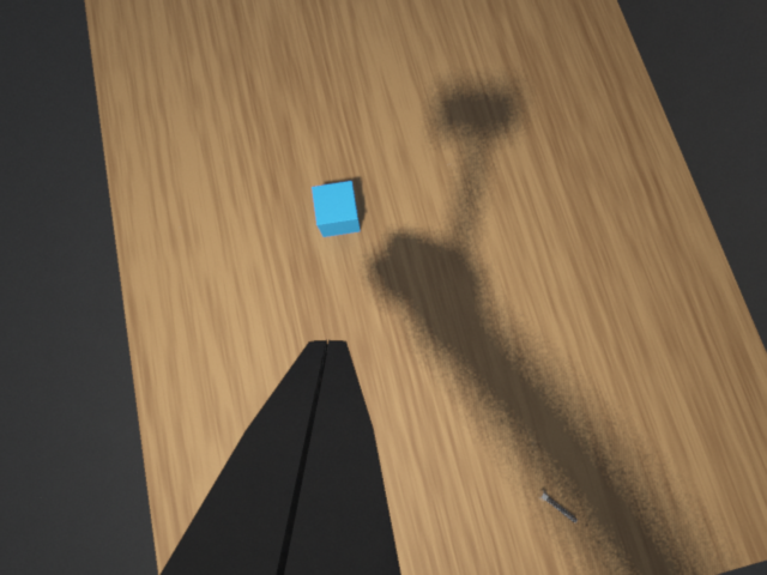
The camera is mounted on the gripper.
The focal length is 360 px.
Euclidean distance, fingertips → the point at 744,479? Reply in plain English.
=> Estimated at 44.5 cm.
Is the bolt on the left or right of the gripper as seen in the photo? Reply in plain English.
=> Right.
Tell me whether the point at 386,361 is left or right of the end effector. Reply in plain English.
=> Right, judging by the image.
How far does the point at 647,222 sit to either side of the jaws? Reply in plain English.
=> 31.5 cm to the right, roughly.
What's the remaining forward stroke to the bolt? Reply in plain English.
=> About 4.4 cm, forward only.
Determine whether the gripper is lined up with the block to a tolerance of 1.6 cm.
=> No.
